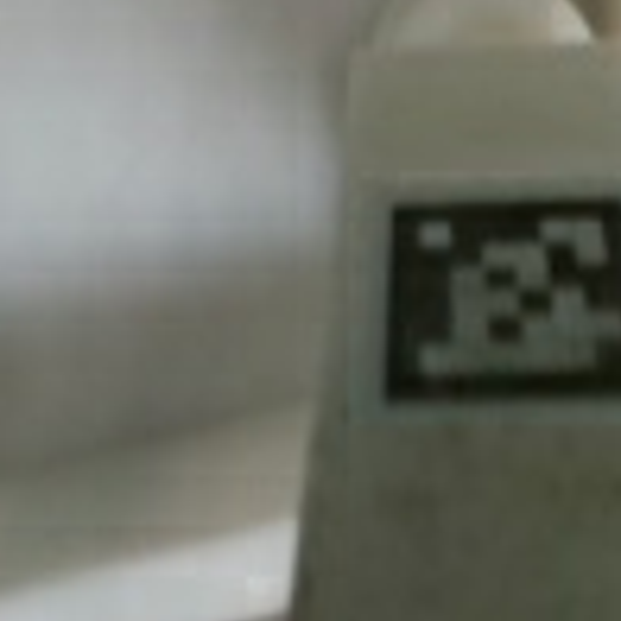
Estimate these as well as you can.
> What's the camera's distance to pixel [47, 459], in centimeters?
It's 15.5 centimeters away.
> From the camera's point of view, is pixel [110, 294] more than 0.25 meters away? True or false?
false
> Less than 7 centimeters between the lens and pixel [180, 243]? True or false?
false
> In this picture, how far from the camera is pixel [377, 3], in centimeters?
About 14.4 centimeters.
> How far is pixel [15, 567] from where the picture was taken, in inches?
It's about 5.2 inches away.
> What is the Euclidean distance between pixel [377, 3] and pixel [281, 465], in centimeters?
Roughly 4.0 centimeters.
